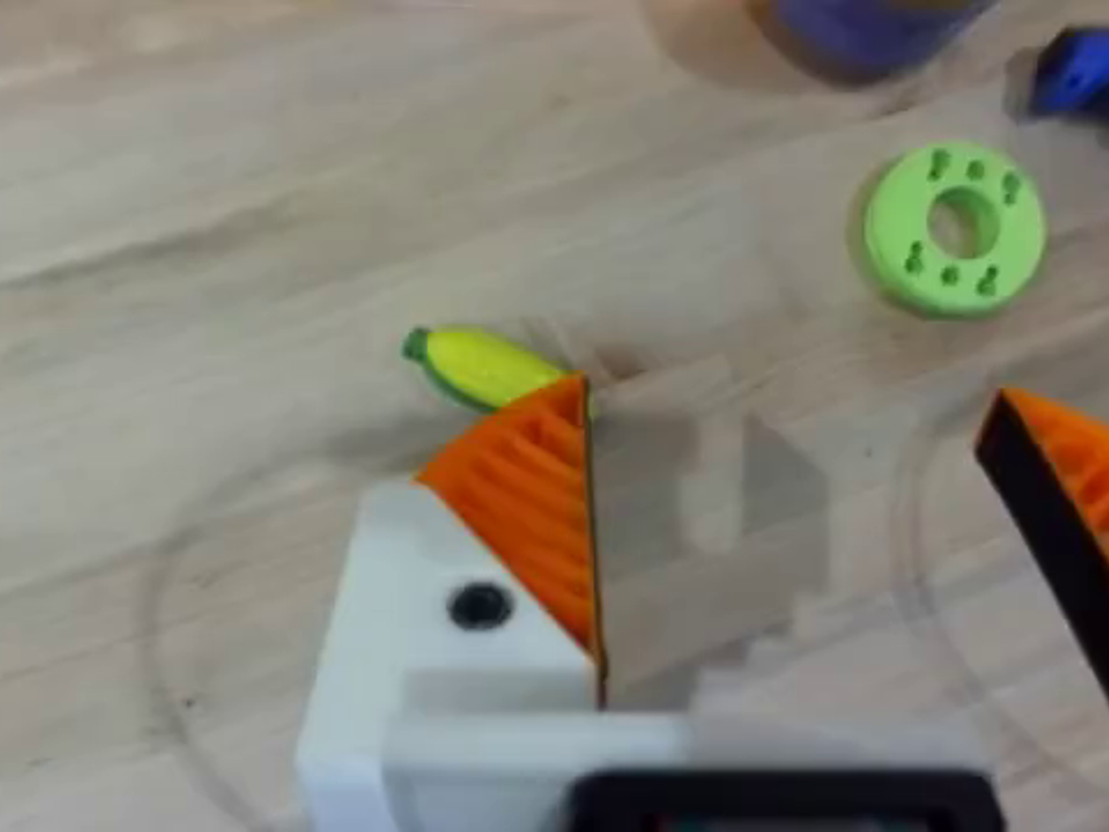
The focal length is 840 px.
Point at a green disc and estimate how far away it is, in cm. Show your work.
Pixel: (955, 174)
Edge pixels: (865, 229), (1045, 229)
Size in the image = 1045 - 865 = 180 px
Actual size ≈ 9.2 cm
Depth = focal length × actual size / size in the image = 840 × 9.2 / 180 = 42.9 cm
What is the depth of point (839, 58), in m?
0.45
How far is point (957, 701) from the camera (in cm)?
41.5
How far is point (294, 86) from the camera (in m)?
0.45
